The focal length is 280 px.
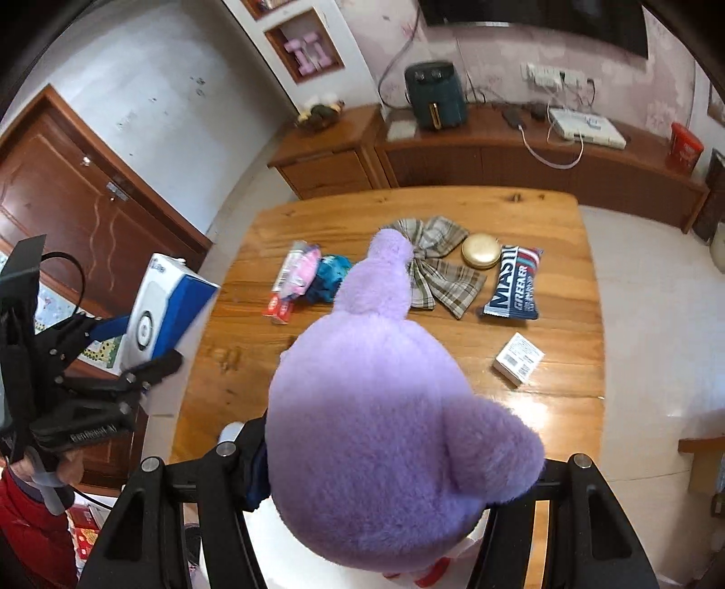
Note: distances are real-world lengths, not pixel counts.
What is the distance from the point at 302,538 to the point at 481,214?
0.455 meters

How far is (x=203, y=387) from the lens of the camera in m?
0.419

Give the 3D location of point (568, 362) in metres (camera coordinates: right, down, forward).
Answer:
(0.244, 0.059, 0.267)

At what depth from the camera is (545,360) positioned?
0.279 metres

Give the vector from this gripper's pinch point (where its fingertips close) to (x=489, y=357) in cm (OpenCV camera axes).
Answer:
(14.6, 1.6, 17.7)

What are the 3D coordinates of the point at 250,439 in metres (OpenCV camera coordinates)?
(-0.038, 0.042, 0.080)

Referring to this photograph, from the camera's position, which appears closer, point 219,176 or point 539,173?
point 539,173

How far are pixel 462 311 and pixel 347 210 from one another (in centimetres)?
30.2

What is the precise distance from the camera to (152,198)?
4.012 ft

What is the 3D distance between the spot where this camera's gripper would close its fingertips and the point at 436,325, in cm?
23.7

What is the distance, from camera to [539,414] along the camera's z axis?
257mm

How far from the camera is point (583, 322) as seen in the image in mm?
277

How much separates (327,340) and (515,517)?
0.236 ft

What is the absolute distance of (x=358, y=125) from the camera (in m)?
1.074

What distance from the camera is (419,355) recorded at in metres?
0.079

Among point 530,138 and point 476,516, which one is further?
point 530,138

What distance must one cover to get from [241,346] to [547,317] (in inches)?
18.13

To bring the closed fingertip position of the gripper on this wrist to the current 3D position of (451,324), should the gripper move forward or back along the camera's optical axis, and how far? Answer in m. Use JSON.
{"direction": "forward", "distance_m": 0.212}

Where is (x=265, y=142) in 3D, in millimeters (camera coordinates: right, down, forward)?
(-950, -1627, 2172)

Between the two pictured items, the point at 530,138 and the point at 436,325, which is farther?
the point at 530,138

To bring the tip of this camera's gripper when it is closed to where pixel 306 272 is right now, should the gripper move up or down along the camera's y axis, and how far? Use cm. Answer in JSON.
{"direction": "up", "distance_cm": 9.7}

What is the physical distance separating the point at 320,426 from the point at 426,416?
2.7cm

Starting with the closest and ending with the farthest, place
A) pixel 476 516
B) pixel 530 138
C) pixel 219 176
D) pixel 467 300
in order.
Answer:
pixel 476 516
pixel 467 300
pixel 530 138
pixel 219 176

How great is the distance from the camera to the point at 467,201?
1.379 feet

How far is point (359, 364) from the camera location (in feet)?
0.245

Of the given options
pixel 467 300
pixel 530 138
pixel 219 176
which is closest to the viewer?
pixel 467 300

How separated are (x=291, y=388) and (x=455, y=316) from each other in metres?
0.298
